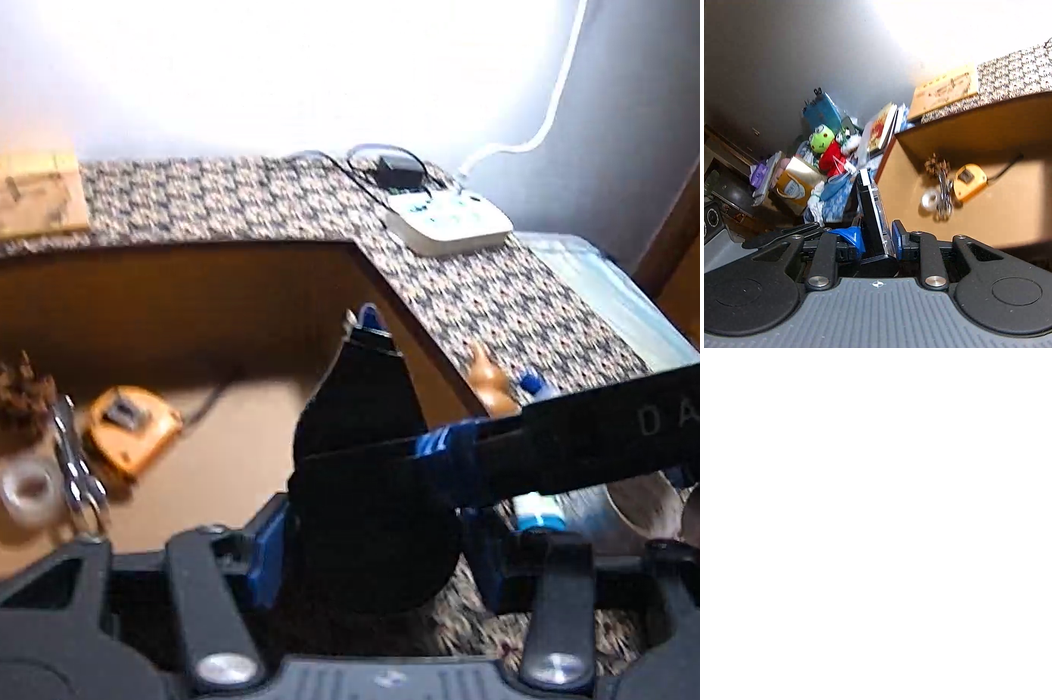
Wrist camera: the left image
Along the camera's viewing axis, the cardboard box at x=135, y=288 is 34.9 centimetres out.
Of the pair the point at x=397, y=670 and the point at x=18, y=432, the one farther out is the point at x=18, y=432.
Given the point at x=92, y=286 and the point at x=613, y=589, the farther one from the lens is the point at x=92, y=286.
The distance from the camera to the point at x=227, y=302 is 39.8 centimetres.
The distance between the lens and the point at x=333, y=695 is 5.7 centimetres.
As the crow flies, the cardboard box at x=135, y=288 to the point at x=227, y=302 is 7.2 centimetres.
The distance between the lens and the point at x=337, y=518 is 13.7 centimetres.
